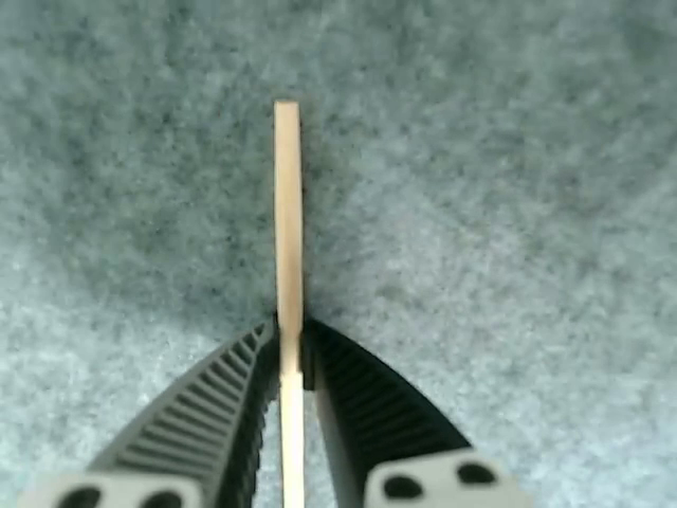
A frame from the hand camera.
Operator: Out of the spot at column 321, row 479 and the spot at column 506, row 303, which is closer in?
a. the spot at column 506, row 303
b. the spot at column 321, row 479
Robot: a
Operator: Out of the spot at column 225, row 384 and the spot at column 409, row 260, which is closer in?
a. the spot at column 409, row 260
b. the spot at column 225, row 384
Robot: b
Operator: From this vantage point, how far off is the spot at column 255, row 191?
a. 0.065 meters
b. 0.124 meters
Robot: b
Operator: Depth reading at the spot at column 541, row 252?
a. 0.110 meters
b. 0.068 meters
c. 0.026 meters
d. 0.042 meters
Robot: a
